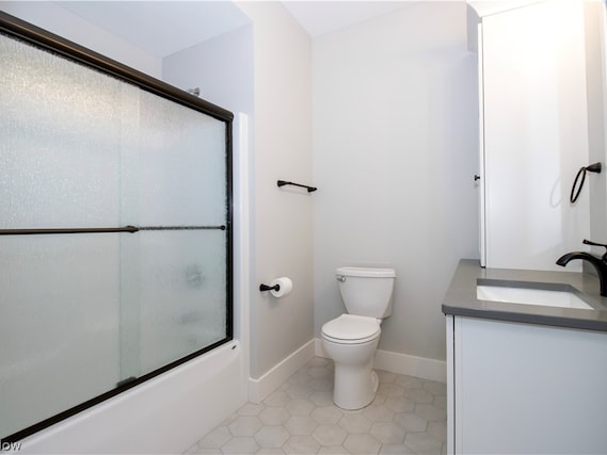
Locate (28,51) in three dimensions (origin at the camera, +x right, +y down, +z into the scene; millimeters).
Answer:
(-929, -594, 1056)

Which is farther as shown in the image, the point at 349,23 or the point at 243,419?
the point at 349,23

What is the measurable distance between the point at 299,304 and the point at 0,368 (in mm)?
1649

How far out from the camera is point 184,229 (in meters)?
1.65

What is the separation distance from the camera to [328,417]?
1.73 m

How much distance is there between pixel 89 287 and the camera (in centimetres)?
123

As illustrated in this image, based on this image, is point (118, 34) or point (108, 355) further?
point (118, 34)

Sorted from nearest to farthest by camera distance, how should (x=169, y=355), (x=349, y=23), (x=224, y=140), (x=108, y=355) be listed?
1. (x=108, y=355)
2. (x=169, y=355)
3. (x=224, y=140)
4. (x=349, y=23)

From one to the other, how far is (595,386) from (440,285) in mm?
1344

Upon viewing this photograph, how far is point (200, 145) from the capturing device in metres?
1.75

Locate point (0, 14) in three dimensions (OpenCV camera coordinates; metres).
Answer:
(-0.91, -0.64, 0.94)

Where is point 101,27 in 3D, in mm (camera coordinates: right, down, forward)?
(-1294, -1286, 2013)

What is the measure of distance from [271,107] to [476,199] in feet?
4.70

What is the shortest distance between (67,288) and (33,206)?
0.32m

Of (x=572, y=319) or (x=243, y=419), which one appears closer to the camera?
(x=572, y=319)

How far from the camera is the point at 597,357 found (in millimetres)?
806

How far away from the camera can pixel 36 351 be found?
1.09 m

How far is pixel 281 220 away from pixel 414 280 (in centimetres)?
102

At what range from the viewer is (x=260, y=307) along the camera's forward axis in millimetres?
1940

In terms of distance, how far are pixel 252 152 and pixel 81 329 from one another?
4.03 feet

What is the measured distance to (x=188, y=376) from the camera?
1531mm

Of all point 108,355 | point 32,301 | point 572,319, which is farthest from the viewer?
point 108,355

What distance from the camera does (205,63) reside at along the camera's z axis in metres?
2.10
